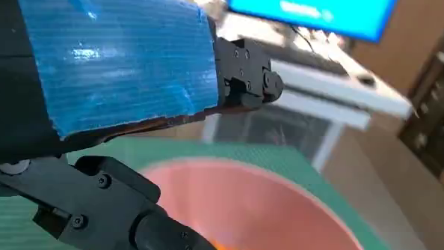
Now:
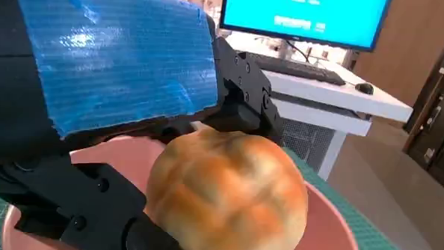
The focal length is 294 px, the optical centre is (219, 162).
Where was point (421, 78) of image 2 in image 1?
[419, 63]
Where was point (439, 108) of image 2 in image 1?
[434, 95]
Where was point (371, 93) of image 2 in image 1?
[372, 84]
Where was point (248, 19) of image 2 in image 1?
[255, 4]
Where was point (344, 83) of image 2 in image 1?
[345, 72]
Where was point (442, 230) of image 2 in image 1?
[426, 216]
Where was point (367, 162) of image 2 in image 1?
[360, 146]
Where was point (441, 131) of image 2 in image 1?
[434, 116]
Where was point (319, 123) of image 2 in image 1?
[320, 114]
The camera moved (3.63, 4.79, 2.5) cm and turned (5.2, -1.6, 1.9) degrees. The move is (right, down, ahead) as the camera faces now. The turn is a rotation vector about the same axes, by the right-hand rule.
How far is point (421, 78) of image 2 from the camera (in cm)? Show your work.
Same point in image 1: (419, 63)
Lens distortion: small
With the camera's turn undone = (419, 63) rotated by (-5.2, 1.6, -1.9) degrees = (423, 84)
Shift in y = 84 − 78 = 6 px, too small to triangulate
Estimated depth ≈ 315.5 cm
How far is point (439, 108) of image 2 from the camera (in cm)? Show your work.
Same point in image 1: (434, 95)
Lens distortion: small
With the camera's turn undone = (434, 95) rotated by (-5.2, 1.6, -1.9) degrees = (441, 114)
Shift in y = 114 − 108 = 6 px, too small to triangulate
Estimated depth ≈ 252.8 cm
